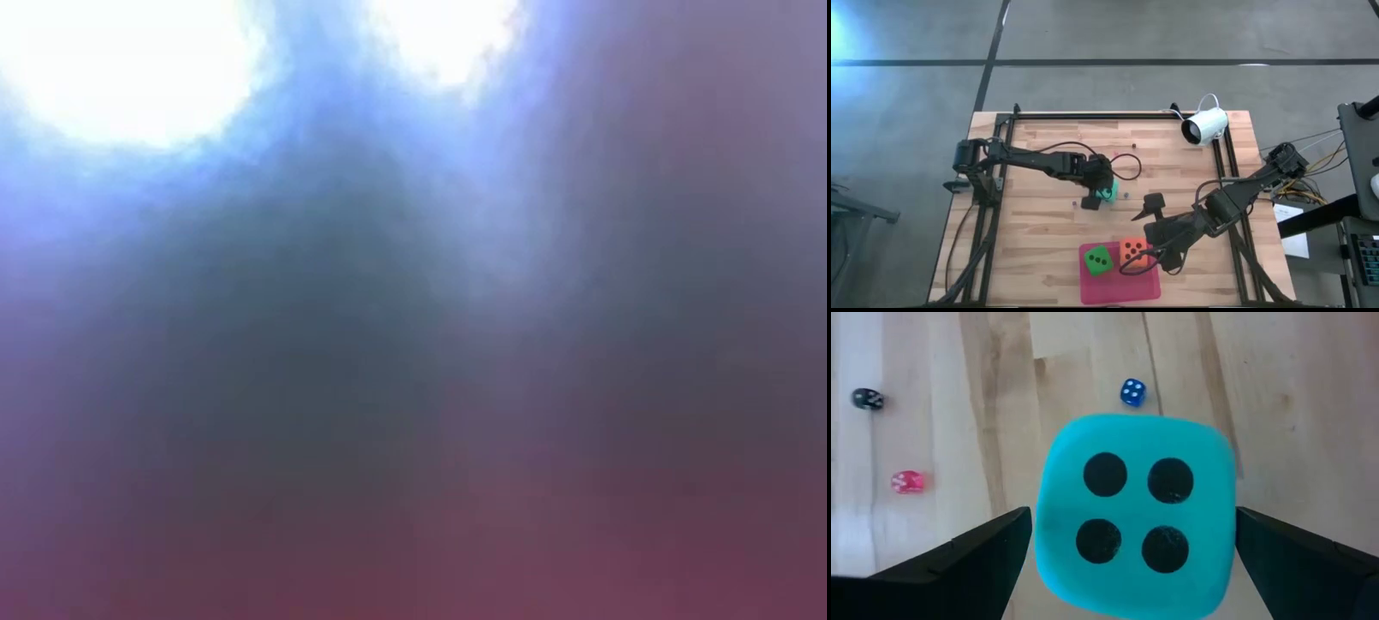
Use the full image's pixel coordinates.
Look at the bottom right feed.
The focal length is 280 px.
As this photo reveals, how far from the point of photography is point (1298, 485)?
6.67 inches

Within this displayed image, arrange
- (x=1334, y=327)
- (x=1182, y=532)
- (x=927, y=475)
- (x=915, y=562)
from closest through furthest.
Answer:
(x=915, y=562), (x=1182, y=532), (x=1334, y=327), (x=927, y=475)

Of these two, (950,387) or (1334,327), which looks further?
(950,387)

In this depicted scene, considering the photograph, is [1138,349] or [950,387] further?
[950,387]

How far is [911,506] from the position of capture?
20.9 centimetres

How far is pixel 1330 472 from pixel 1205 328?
0.12 meters

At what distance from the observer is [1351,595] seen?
0.06 metres

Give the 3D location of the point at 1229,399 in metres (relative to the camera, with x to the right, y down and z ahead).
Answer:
(0.081, -0.046, 0.182)

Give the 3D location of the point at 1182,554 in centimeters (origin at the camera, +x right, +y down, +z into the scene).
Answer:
(2.5, 2.9, 9.3)

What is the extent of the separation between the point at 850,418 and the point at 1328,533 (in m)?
0.36

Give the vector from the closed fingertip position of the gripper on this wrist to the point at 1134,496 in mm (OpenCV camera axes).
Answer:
(-1, -9, -13)

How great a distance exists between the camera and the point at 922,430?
0.708 feet

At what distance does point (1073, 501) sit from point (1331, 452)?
6.55 inches

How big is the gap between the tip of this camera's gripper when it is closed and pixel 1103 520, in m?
0.02

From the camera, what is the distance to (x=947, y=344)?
0.730ft

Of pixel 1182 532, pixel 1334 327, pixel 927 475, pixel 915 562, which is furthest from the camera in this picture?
pixel 927 475

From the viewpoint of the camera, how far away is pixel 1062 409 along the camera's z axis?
0.655 feet

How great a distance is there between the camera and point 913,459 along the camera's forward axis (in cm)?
21.4

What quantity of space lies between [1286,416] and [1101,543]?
0.15 metres

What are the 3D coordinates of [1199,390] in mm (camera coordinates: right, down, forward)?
(62, -52, 186)

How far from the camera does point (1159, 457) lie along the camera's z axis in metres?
0.10

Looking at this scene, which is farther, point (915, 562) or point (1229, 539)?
point (1229, 539)

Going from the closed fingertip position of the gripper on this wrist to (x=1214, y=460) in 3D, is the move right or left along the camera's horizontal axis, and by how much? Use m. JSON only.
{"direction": "right", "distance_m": 0.027}

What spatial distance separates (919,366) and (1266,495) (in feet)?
0.91

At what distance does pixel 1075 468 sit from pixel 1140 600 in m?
0.05

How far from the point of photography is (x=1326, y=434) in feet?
0.56

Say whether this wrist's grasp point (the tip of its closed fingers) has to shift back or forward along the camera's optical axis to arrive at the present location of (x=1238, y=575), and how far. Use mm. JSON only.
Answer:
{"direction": "forward", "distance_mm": 58}
